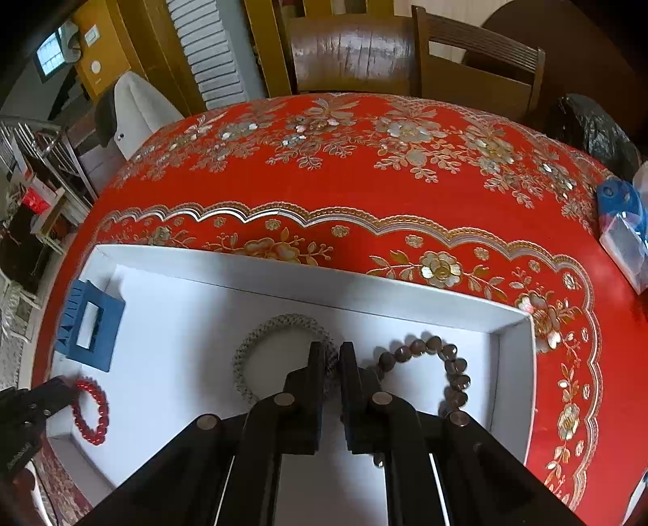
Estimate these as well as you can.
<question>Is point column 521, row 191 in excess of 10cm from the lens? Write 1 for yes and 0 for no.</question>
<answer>1</answer>
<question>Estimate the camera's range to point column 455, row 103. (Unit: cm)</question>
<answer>Around 46.1cm</answer>
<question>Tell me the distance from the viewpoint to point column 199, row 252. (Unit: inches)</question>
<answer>Around 5.2in</answer>
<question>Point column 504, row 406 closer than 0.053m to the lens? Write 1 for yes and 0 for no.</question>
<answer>0</answer>
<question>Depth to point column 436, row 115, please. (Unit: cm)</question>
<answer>Around 24.3cm</answer>
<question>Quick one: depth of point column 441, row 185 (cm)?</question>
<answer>Around 18.3cm</answer>
